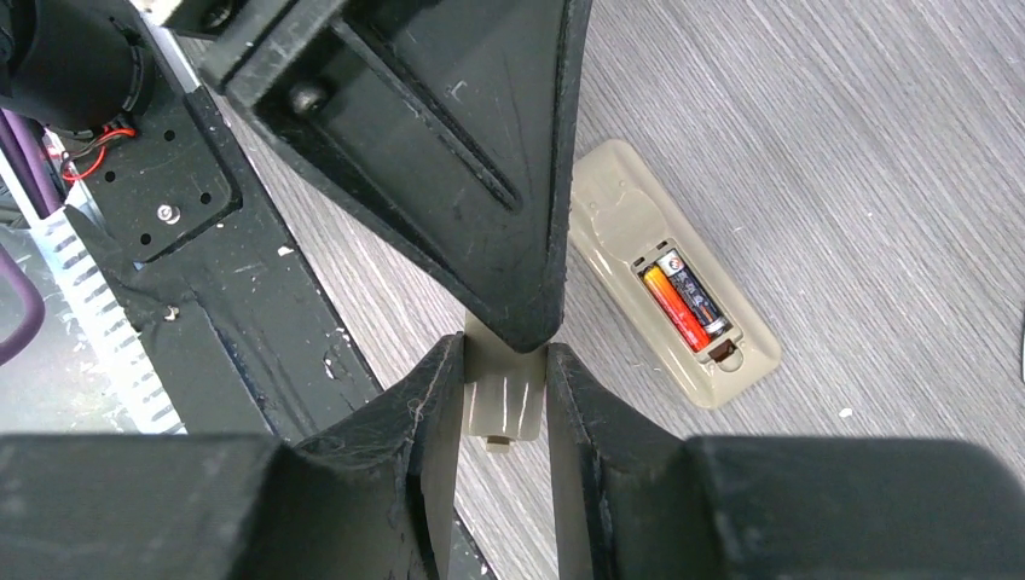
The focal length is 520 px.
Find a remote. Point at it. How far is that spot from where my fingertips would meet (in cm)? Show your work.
Where the fingertips would meet: at (504, 351), depth ≈ 14.9 cm
Remote: at (617, 210), depth ≈ 24.1 cm
Forward = object depth - fingertip depth = 24.1 - 14.9 = 9.2 cm
Right of the fingertips ≈ 5.0 cm
Down from the fingertips ≈ -5.4 cm
Straight-line distance = sqrt(forward^2 + right^2 + down^2) = sqrt(9.2^2 + 5.0^2 + (-5.4)^2) = 11.8 cm
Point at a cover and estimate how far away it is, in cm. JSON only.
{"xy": [502, 405], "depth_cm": 15.0}
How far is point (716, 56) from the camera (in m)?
0.26
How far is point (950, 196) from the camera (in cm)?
24.7
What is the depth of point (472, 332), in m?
0.14
